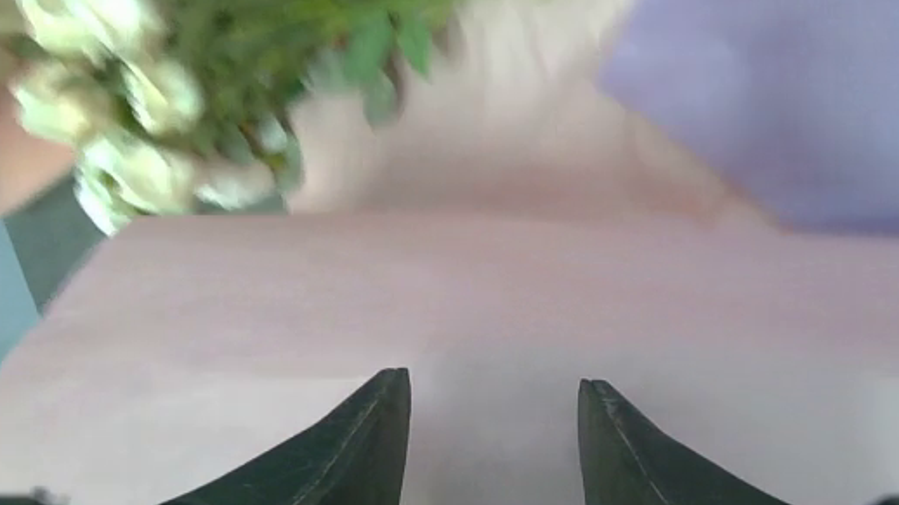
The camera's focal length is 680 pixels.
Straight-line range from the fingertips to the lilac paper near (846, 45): 17 cm.
